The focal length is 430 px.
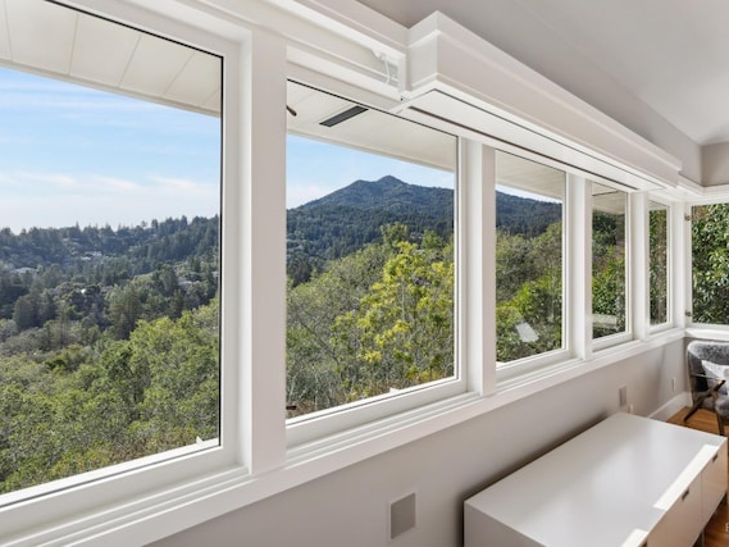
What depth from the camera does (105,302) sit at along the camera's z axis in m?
1.04

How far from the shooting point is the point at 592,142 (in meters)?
2.13

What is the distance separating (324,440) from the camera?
1.37 m

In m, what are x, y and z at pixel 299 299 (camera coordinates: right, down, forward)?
(-0.21, 0.08, 1.42)

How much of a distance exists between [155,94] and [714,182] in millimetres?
4726

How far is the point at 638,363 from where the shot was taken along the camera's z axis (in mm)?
3294

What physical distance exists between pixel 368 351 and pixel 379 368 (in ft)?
0.30

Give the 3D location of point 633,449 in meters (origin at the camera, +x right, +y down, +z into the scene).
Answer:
(1.37, 0.89, 2.22)

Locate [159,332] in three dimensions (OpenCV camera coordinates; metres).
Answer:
(-0.53, 0.15, 1.13)

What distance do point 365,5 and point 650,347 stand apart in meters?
3.31

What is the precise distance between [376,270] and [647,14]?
180cm

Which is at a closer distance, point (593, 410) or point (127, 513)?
point (127, 513)

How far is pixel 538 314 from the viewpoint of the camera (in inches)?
97.7

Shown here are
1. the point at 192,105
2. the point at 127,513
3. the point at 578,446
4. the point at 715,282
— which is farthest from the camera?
the point at 715,282

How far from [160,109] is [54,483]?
3.08 ft

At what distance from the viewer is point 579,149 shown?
207 cm

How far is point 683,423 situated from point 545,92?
3.36m

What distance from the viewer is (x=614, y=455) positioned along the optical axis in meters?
2.15

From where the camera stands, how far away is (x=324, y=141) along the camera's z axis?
149cm

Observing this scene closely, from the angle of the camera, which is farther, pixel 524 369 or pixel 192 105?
pixel 524 369

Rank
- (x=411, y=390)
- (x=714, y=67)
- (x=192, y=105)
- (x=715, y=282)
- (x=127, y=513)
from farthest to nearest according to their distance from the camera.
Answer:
1. (x=715, y=282)
2. (x=714, y=67)
3. (x=411, y=390)
4. (x=192, y=105)
5. (x=127, y=513)

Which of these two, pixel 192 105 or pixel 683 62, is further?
pixel 683 62

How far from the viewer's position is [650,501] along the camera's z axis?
1729 mm
